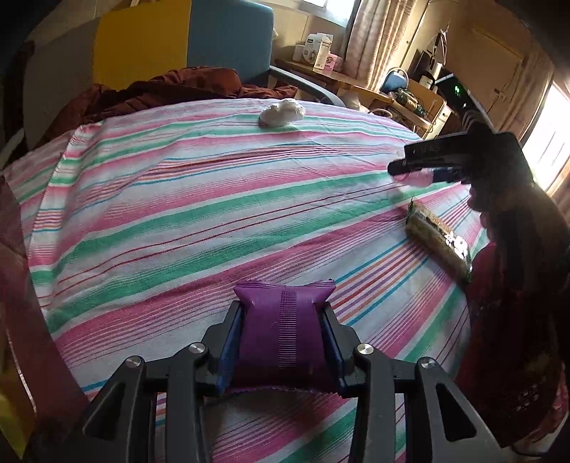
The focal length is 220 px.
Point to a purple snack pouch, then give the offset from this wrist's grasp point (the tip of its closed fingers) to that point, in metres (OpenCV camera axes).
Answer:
(283, 328), offset (0.002, 0.000, -0.037)

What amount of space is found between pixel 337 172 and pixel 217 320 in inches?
8.58

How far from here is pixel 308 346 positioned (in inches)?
3.45

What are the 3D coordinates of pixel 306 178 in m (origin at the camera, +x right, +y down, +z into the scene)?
(0.029, -0.077, 0.229)

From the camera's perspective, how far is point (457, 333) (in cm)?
14.6

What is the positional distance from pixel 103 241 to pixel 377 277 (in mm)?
218

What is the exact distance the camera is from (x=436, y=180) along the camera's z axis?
0.234 m

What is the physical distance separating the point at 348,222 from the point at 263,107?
28.7 cm

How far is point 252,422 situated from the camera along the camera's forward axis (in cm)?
8.7

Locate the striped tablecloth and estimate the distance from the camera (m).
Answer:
[200, 221], 0.160 m

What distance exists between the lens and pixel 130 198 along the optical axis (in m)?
0.156

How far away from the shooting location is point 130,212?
148 mm

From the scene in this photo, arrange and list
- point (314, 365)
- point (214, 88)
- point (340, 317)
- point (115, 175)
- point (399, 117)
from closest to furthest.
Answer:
point (314, 365)
point (340, 317)
point (115, 175)
point (214, 88)
point (399, 117)

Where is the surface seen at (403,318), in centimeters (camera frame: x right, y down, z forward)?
(9.7, 5.4, 14.6)

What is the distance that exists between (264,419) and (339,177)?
0.811ft

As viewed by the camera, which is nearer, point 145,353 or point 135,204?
point 145,353

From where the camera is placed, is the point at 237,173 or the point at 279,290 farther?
the point at 237,173

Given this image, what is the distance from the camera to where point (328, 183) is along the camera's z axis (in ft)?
0.760

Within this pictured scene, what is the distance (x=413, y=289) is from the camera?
6.56 inches
